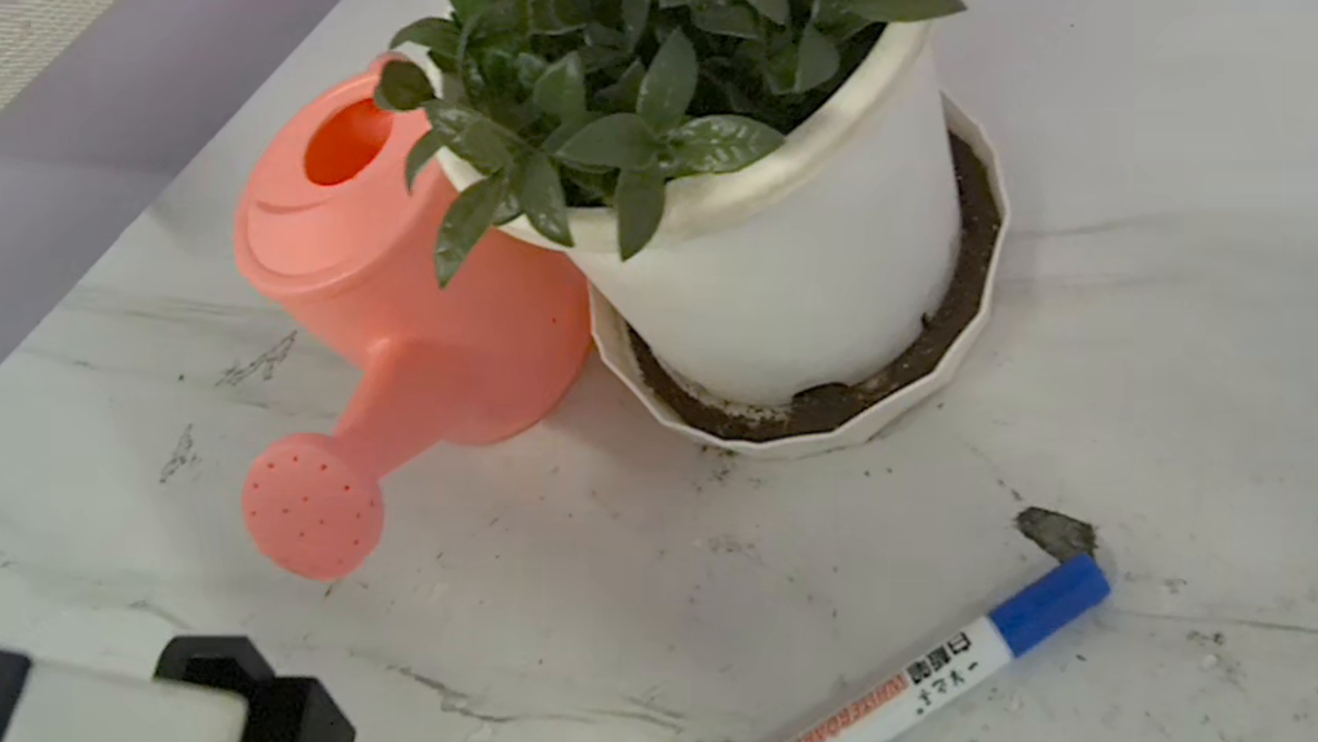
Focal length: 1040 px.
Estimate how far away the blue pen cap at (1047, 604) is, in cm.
29.7
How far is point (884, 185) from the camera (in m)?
0.303
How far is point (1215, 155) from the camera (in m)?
0.366
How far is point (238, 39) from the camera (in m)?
0.678
